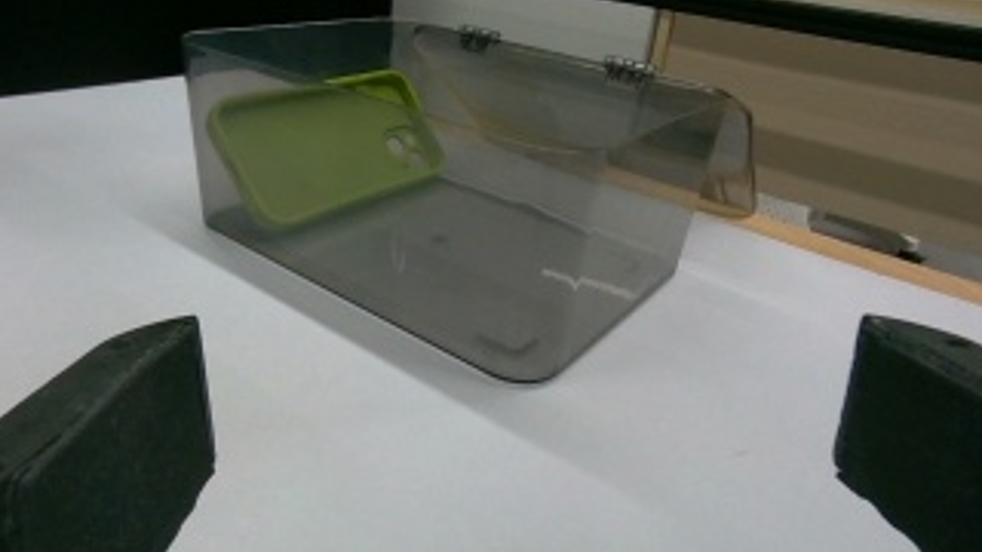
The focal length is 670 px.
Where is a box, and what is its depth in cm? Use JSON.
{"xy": [553, 311], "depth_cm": 25.4}
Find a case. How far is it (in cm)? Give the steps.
Location: (323, 145)
Endpoints: (306, 85), (347, 207)
Size in pixels = √((347 - 306)² + (207 - 85)²) = 129 px
Actual size ≈ 5.3 cm
Depth = focal length · actual size / size in pixels = 670 · 5.3 / 129 = 27.5 cm
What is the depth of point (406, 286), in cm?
28.4
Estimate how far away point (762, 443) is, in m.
0.254
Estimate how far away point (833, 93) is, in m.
1.288
